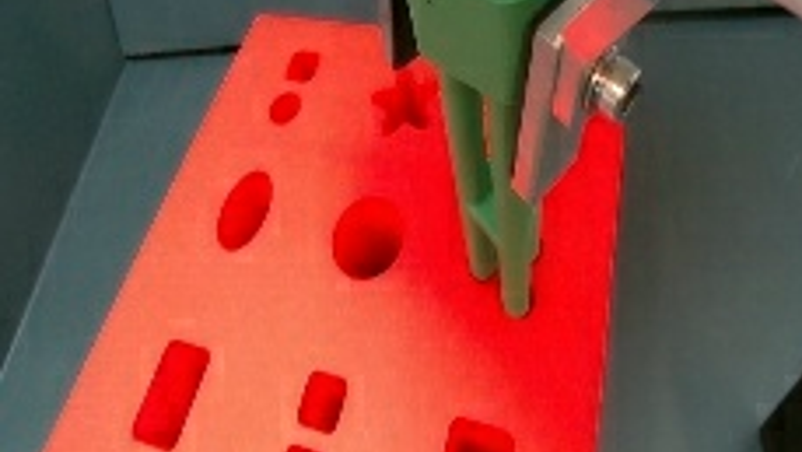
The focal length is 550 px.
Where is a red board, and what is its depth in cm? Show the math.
Location: (211, 285)
Edge pixels: (149, 235), (597, 437)
Size in the image = √((597 - 149)² + (437 - 235)²) = 491 px
Real size ≈ 22.8 cm
Depth = focal length · real size / size in the image = 550 · 22.8 / 491 = 25.5 cm
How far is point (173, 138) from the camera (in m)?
0.382
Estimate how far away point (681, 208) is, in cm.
30.6
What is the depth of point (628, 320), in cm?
28.1
